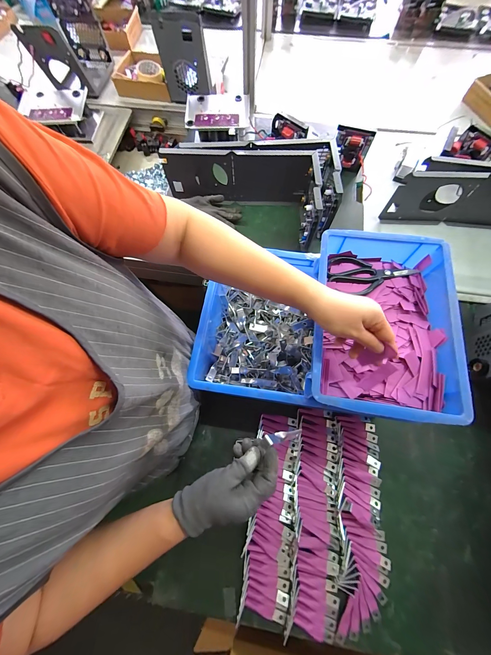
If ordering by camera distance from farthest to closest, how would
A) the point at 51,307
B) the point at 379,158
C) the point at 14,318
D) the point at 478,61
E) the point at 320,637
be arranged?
the point at 478,61 > the point at 379,158 > the point at 320,637 > the point at 51,307 > the point at 14,318

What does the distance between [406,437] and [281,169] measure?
79.2 cm

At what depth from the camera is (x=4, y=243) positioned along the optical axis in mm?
156

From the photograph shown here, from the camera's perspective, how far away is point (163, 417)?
0.32m

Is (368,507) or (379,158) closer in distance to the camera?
(368,507)

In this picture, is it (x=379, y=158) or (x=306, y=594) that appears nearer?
(x=306, y=594)

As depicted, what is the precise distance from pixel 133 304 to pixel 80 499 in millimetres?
177

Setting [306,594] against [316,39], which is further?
[316,39]

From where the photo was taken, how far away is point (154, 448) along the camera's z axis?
1.011 ft

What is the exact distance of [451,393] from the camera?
1.080 ft

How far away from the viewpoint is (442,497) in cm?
46.4

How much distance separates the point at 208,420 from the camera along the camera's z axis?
53.3cm

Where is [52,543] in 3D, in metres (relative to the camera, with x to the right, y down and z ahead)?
(-0.151, 0.169, 0.185)

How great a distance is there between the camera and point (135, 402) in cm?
22.0

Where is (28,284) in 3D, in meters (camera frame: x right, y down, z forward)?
(-0.154, -0.030, 0.168)

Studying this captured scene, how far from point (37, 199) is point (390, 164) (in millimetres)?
935

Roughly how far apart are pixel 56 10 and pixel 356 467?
5.401ft

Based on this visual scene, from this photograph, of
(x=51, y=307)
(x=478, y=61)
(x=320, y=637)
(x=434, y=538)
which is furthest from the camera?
(x=478, y=61)

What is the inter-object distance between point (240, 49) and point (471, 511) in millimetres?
1730

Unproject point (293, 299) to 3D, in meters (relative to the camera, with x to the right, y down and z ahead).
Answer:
(0.060, -0.035, 0.296)

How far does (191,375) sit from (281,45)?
1365mm

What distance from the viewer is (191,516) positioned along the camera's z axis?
288mm

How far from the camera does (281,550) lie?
444mm
